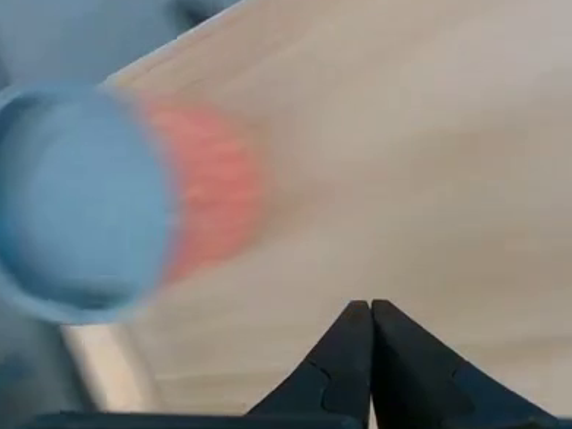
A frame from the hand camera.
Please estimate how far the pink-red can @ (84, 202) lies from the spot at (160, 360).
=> About 0.092m.
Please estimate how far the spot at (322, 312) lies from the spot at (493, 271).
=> About 0.061m.
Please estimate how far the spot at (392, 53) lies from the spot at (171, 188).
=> About 0.084m.
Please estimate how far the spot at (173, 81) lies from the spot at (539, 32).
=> About 0.122m.
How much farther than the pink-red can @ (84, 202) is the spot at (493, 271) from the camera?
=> About 0.024m.
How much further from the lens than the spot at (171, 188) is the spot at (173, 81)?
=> About 0.055m.
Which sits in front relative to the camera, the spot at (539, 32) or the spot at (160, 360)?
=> The spot at (539, 32).
